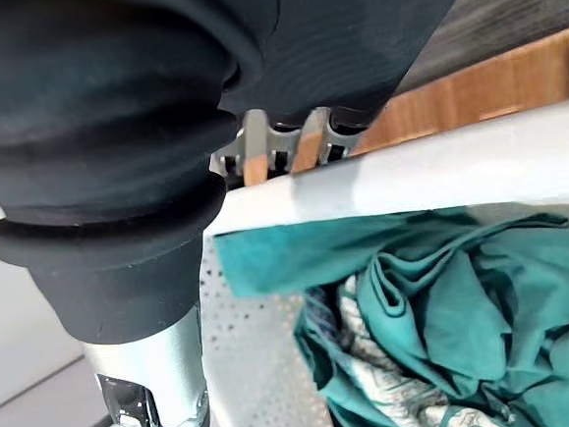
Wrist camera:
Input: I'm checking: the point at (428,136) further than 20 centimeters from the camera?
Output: nope
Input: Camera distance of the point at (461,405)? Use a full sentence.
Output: The point at (461,405) is at a depth of 16.4 centimeters.
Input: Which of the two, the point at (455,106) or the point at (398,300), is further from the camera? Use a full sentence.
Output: Of the two, the point at (455,106) and the point at (398,300), the farther is the point at (455,106).
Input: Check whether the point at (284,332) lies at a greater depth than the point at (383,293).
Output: yep
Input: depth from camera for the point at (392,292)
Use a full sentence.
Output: The distance from the camera to the point at (392,292) is 15.4 centimeters.
